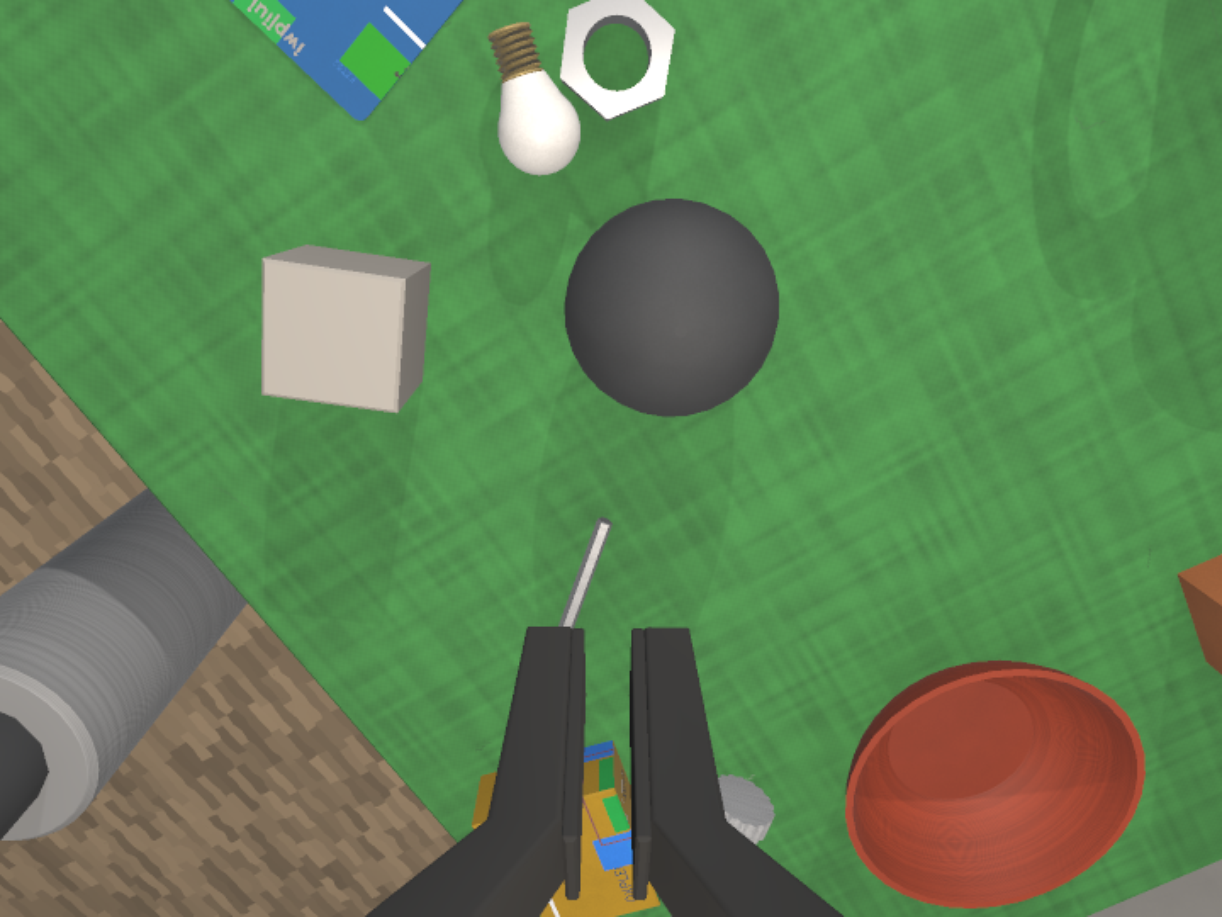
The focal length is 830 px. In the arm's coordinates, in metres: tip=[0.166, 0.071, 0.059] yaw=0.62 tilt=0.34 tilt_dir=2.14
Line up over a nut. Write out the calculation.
Nut: at (650, 36)
Going straight down, the gripper lands at: (601, 371)
Offset right in the picture ≈ 0.015 m
Offset up in the picture ≈ 0.094 m
Picture right, in the arm's axes = (cos(yaw), sin(yaw)) = (cos(0.62), sin(0.62)) = (0.814, 0.581)
Picture up, in the arm's axes = (-sin(yaw), cos(yaw)) = (-0.581, 0.814)
Move = offset right × picture right + offset up × picture up = 0.015 × (0.814, 0.581) + 0.094 × (-0.581, 0.814) = (-0.042, 0.085) m
New position = tip + move = (0.166, 0.071) + (-0.042, 0.085) = (0.124, 0.156) m
Distance to move = √((-0.042)² + 0.085²) = 0.095 m
Lined up before moving (within 0.02 m)? 0.095 ≥ 0.02, so no
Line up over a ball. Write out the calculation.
Ball: at (671, 308)
Going straight down, the gripper lands at: (601, 371)
Offset right in the picture ≈ 0.019 m
Offset up in the picture ≈ 0.021 m
Picture right, in the arm's axes = (cos(yaw), sin(yaw)) = (cos(0.62), sin(0.62)) = (0.814, 0.581)
Picture up, in the arm's axes = (-sin(yaw), cos(yaw)) = (-0.581, 0.814)
Move = offset right × picture right + offset up × picture up = 0.019 × (0.814, 0.581) + 0.021 × (-0.581, 0.814) = (0.003, 0.028) m
New position = tip + move = (0.166, 0.071) + (0.003, 0.028) = (0.169, 0.099) m
Distance to move = √(0.003² + 0.028²) = 0.028 m
Lined up before moving (within 0.02 m)? 0.028 ≥ 0.02, so no
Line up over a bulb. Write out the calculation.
Bulb: at (532, 106)
Going straight down, the gripper lands at: (601, 371)
Offset right in the picture ≈ -0.021 m
Offset up in the picture ≈ 0.074 m
Picture right, in the arm's axes = (cos(yaw), sin(yaw)) = (cos(0.62), sin(0.62)) = (0.814, 0.581)
Picture up, in the arm's axes = (-sin(yaw), cos(yaw)) = (-0.581, 0.814)
Move = offset right × picture right + offset up × picture up = -0.021 × (0.814, 0.581) + 0.074 × (-0.581, 0.814) = (-0.060, 0.048) m
New position = tip + move = (0.166, 0.071) + (-0.060, 0.048) = (0.106, 0.119) m
Distance to move = √((-0.060)² + 0.048²) = 0.077 m
Lined up before moving (within 0.02 m)? 0.077 ≥ 0.02, so no
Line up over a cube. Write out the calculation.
Cube: at (343, 326)
Going straight down, the gripper lands at: (601, 371)
Offset right in the picture ≈ -0.078 m
Offset up in the picture ≈ 0.011 m
Picture right, in the arm's axes = (cos(yaw), sin(yaw)) = (cos(0.62), sin(0.62)) = (0.814, 0.581)
Picture up, in the arm's axes = (-sin(yaw), cos(yaw)) = (-0.581, 0.814)
Move = offset right × picture right + offset up × picture up = -0.078 × (0.814, 0.581) + 0.011 × (-0.581, 0.814) = (-0.070, -0.036) m
New position = tip + move = (0.166, 0.071) + (-0.070, -0.036) = (0.096, 0.035) m
Distance to move = √((-0.070)² + (-0.036)²) = 0.079 m
Lined up before moving (within 0.02 m)? 0.079 ≥ 0.02, so no
